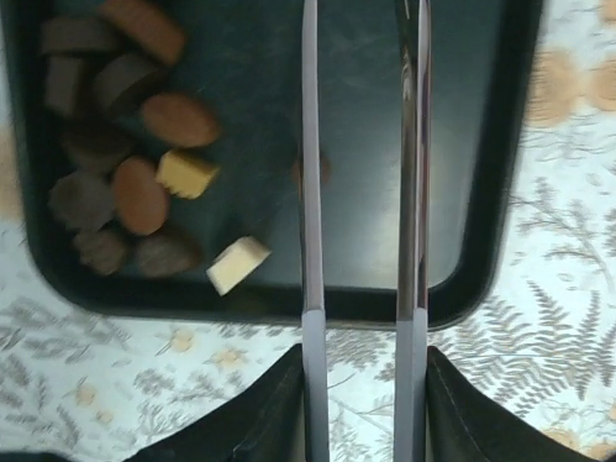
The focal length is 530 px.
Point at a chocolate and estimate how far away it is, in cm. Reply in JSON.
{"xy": [78, 198], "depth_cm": 25.8}
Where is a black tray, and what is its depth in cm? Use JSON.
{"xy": [238, 68], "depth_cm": 26.3}
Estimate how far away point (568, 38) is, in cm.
27.4
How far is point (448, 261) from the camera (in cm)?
31.0
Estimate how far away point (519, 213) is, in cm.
30.4
